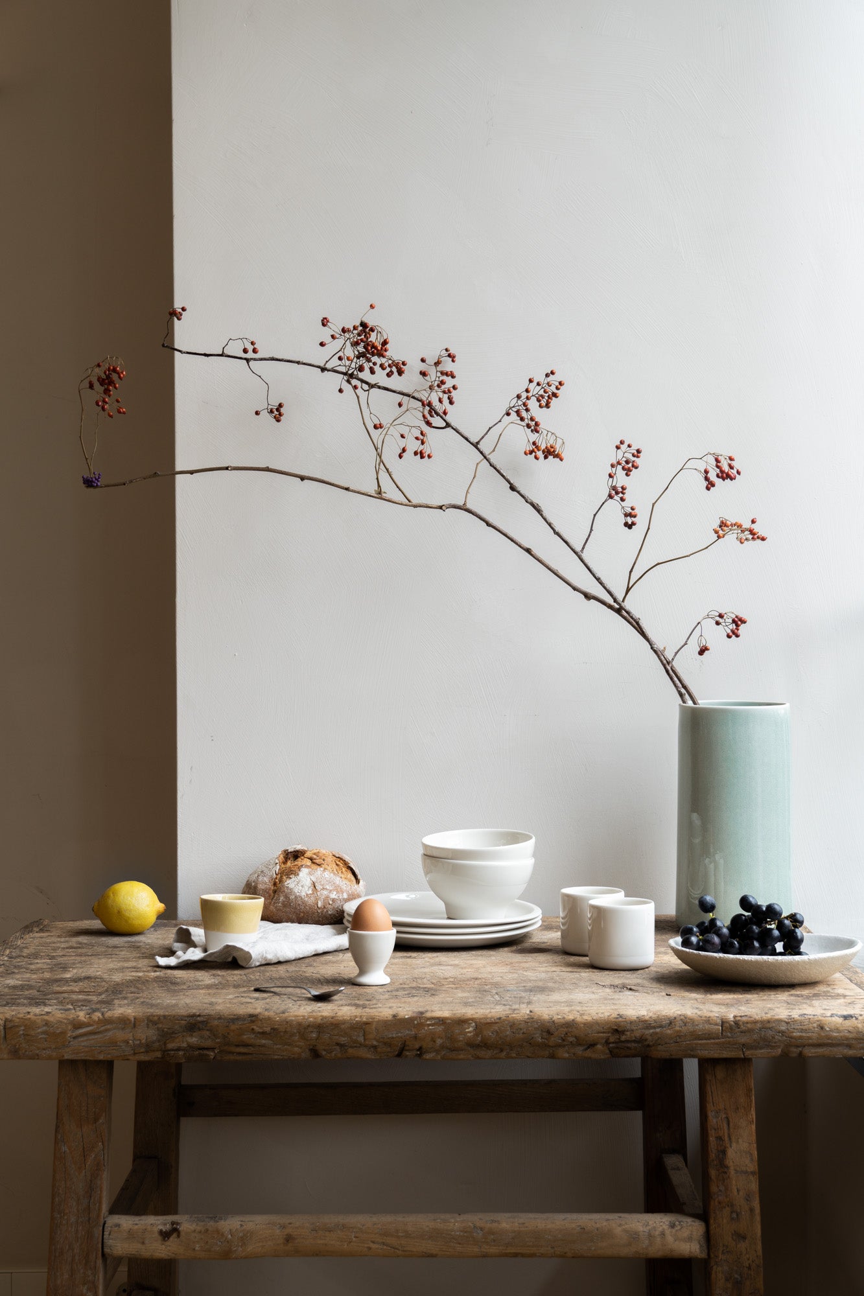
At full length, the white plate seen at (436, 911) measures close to 0.2 meters.
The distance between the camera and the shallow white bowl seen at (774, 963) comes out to 1.4 meters.
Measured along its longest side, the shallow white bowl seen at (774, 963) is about 0.2 meters.
